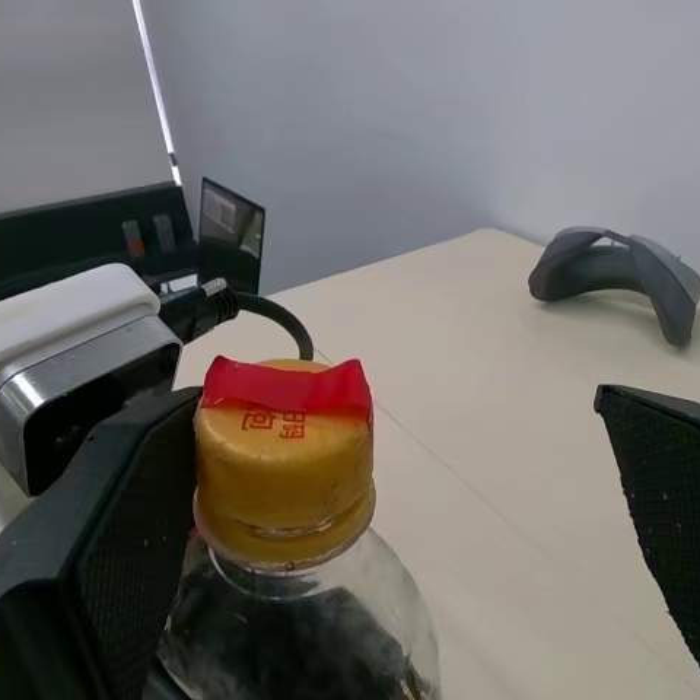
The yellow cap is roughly 2.9 centimeters across.
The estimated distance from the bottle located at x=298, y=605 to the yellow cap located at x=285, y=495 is 3.0 centimeters.
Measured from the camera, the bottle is 10.5 centimeters away.
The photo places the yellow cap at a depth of 8.9 centimeters.
